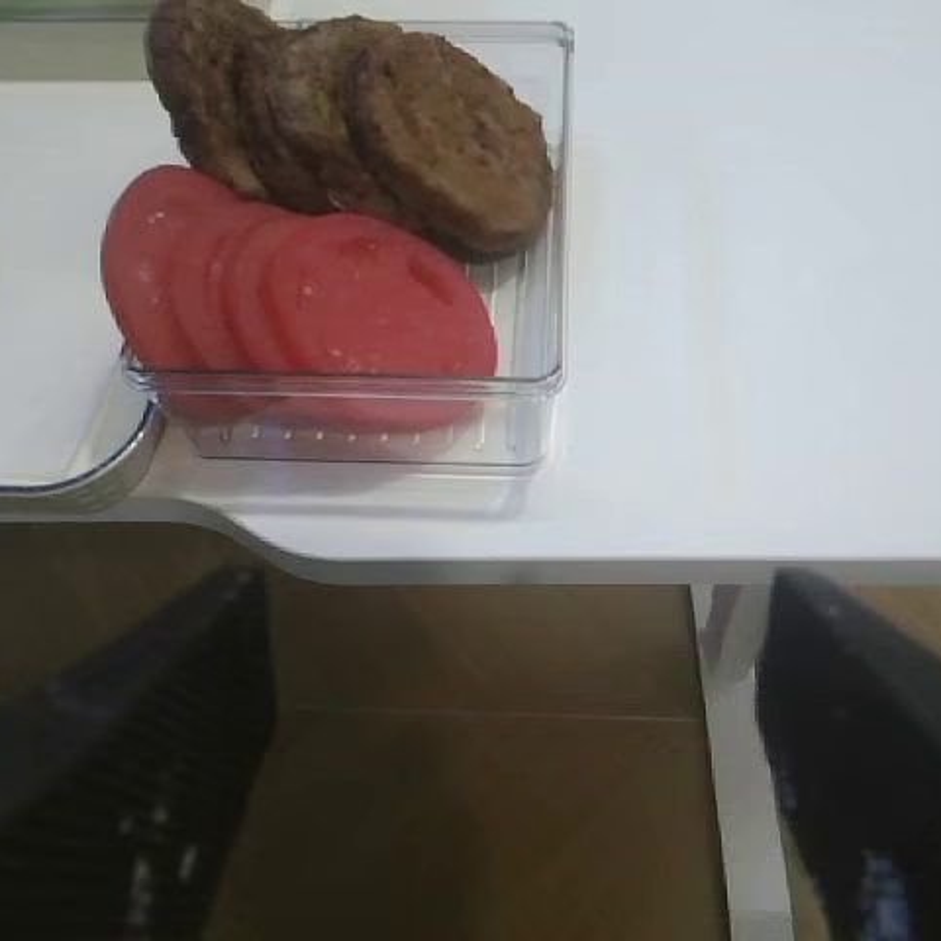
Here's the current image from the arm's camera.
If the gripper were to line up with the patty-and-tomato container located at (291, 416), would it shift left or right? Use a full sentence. In this image, the patty-and-tomato container located at (291, 416) sits on the gripper's left.
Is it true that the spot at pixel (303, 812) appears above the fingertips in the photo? No.
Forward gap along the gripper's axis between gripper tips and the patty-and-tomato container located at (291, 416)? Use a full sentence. The approach depth from the fingertips to the patty-and-tomato container located at (291, 416) is about 6.9 inches.
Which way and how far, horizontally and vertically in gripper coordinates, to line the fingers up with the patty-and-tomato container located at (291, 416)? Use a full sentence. The in-plane displacement from the gripper axis to the patty-and-tomato container located at (291, 416) amounts to 2.8 inches left and 1.4 inches down.
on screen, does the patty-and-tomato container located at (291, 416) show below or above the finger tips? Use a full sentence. In the frame, the patty-and-tomato container located at (291, 416) is above the finger tips.
